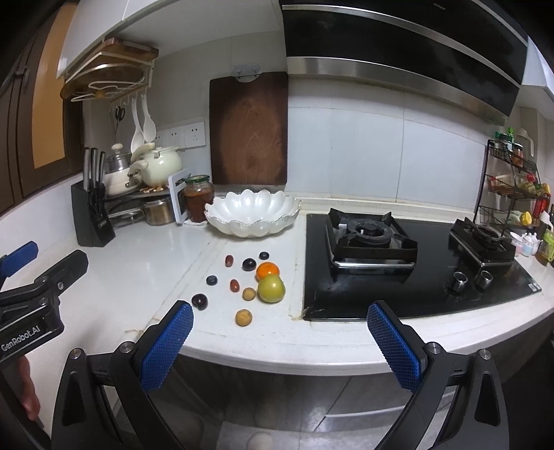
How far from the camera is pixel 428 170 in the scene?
62.4 centimetres

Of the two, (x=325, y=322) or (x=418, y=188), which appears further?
(x=418, y=188)

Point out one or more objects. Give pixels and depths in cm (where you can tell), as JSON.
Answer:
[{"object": "black gas hob", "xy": [398, 256], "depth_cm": 41.2}, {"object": "empty white scalloped bowl", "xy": [252, 214], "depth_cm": 70.0}, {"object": "spice rack", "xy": [512, 194]}, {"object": "green-yellow fruit", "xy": [271, 289], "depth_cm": 33.9}]

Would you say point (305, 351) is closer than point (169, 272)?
Yes

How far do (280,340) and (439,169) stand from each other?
2.626ft

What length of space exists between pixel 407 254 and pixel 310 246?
23.5 cm

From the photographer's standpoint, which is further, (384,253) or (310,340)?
(384,253)

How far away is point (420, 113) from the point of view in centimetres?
53.2

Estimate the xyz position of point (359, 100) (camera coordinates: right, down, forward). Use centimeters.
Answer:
(25.9, -44.9, 55.8)

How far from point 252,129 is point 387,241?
0.52 metres

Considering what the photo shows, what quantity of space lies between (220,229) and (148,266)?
0.21 meters

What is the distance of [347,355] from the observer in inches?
10.18

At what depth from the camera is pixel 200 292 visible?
38.1 centimetres

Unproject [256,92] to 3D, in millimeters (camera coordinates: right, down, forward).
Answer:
(-76, -464, 565)

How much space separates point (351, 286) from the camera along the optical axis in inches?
15.05

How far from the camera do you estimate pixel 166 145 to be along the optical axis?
27.42 inches

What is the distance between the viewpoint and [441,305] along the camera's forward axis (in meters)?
0.31

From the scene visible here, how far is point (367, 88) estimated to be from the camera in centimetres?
53.0
